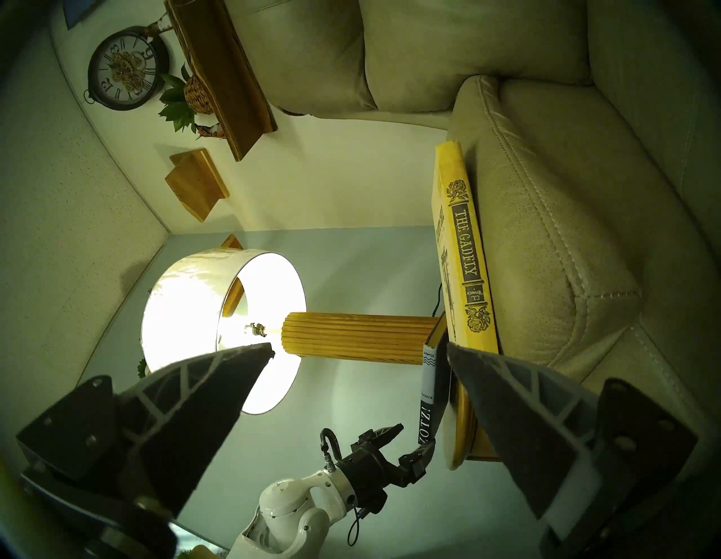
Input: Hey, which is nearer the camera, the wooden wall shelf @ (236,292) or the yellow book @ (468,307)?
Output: yellow book
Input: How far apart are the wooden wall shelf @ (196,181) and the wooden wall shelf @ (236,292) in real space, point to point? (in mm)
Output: 602
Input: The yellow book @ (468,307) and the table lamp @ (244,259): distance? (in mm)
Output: 609
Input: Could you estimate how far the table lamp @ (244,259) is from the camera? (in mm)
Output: 686
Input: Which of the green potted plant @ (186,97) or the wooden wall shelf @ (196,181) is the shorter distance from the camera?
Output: green potted plant
